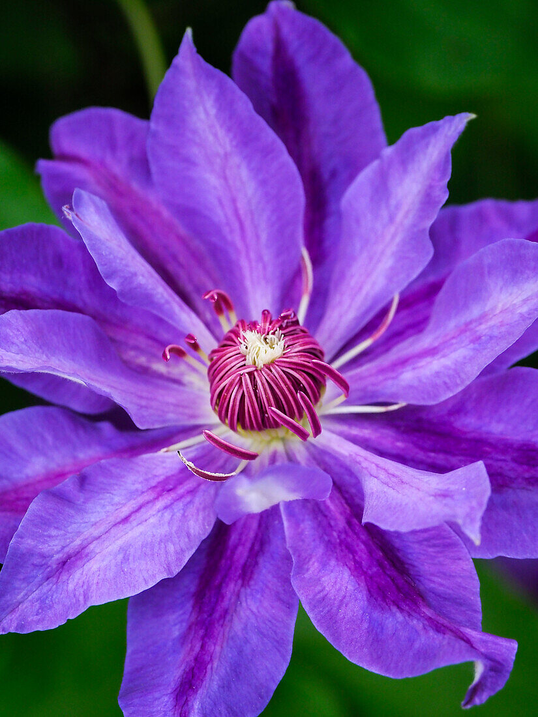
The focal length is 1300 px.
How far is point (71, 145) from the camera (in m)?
0.256
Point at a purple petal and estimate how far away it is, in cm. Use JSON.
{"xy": [227, 182], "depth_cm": 25.0}
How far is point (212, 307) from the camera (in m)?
0.263
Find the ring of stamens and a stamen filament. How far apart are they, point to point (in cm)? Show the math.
Ring of stamens: pixel (265, 372), depth ≈ 23.8 cm
Stamen filament: pixel (362, 409), depth ≈ 24.6 cm
Offset in the image plane ≈ 2.0 cm
Depth offset = 24.6 − 23.8 = 0.8 cm
Straight-line distance = √(offset in the image plane² + depth offset²) = √(2.0² + 0.8²) = 2.2 cm
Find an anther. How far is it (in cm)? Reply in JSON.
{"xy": [209, 472], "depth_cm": 22.9}
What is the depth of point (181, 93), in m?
0.242
